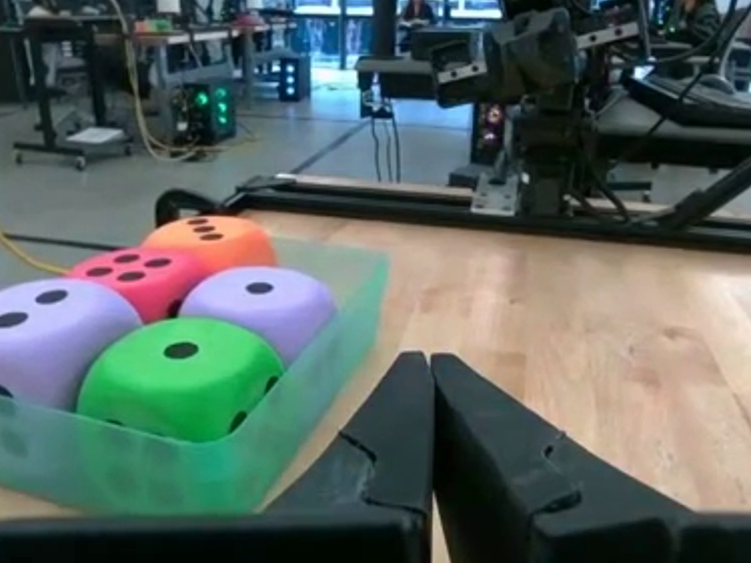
Q1. If a wiper moved rightward across the whole photo, which would it pass later, the red die at (151, 275) or the purple die at (271, 299)?
A1. The purple die

Q2. If y grows downward from the top of the photo, does the red die at (151, 275) have a bigger y than the green die at (177, 383)?
A2. No

Q3. In a mirror-image copy of this picture, where would the red die at (151, 275) be relative to the purple die at (271, 299): left or right?
A3. Right

Q4. Would the translucent green tray at (103, 467) appear on the left or right if this photo were shown unmirrored?
A4. Left

